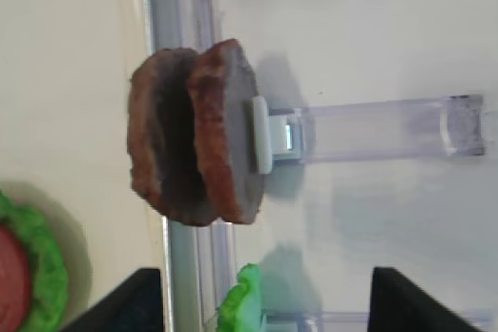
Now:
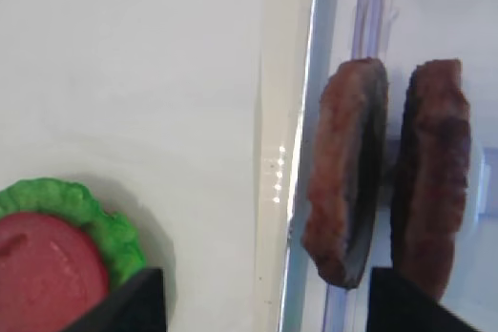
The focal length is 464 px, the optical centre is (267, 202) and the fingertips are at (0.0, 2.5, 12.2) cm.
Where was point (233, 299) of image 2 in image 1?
[137, 264]
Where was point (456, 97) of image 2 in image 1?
[215, 63]
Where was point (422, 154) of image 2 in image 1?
[193, 105]
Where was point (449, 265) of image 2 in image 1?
[232, 184]
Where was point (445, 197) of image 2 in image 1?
[210, 133]
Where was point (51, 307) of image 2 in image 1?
out of view
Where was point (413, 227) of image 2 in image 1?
[199, 159]
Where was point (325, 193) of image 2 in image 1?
[135, 145]
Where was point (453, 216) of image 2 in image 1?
[219, 145]
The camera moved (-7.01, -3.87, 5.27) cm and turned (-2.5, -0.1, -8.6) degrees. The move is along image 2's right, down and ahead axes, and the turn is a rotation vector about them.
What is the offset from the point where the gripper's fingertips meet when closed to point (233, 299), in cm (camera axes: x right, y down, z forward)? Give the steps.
In image 1: (137, 264)
Lens distortion: small
Corrected for the turn = (137, 264) rotated by (2.5, 0.1, 8.6) degrees = (132, 224)
Disparity in x = 132 - 233 = -101 px
Pixels from centre = 132 - 267 = -135 px
Depth = (focal length * move right - pixels from centre * move ahead) / disparity = (464 * (-7.01) - (-135) * 5.27) / (-101) = (-3252.64 - (-711.45)) / (-101) = -2541.19 / (-101) = 25.2 cm
Right of the camera = (x - centre x) * depth / focal length = (233 - 267) * 25.2 / 464 = -1.8 cm
Down from the camera = (y - centre y) * depth / focal length = (299 - 202) * 25.2 / 464 = 5.3 cm
From the fingertips = (right, down, depth) - fingertips = (-1.8, 5.3, 25.2) - (0.0, 2.5, 12.2) = (-1.8, 2.8, 13.0) cm
Would closing now pinch that exact spot? no
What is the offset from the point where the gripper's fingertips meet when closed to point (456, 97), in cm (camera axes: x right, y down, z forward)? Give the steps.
In image 1: (215, 63)
Lens distortion: small
Corrected for the turn = (215, 63) rotated by (2.5, 0.1, 8.6) degrees = (238, 34)
Disparity in x = 238 - 456 = -218 px
Pixels from centre = 238 - 267 = -29 px
Depth = (focal length * move right - pixels from centre * move ahead) / disparity = (464 * (-7.01) - (-29) * 5.27) / (-218) = (-3252.64 - (-152.83)) / (-218) = -3099.81 / (-218) = 14.2 cm
Right of the camera = (x - centre x) * depth / focal length = (456 - 267) * 14.2 / 464 = 5.8 cm
Down from the camera = (y - centre y) * depth / focal length = (97 - 202) * 14.2 / 464 = -3.2 cm
From the fingertips = (right, down, depth) - fingertips = (5.8, -3.2, 14.2) - (0.0, 2.5, 12.2) = (5.8, -5.7, 2.0) cm
Would closing now pinch that exact spot? no
